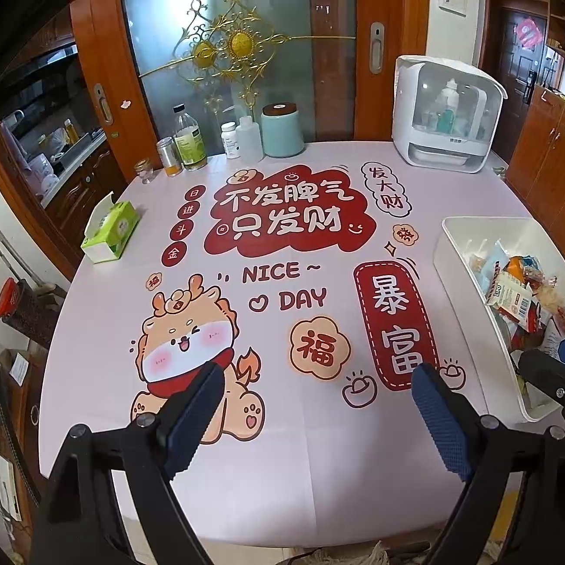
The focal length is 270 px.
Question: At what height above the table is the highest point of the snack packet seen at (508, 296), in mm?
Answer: 103mm

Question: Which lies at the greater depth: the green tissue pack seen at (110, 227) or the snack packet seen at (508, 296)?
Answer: the green tissue pack

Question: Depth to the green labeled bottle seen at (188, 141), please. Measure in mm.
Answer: 556mm

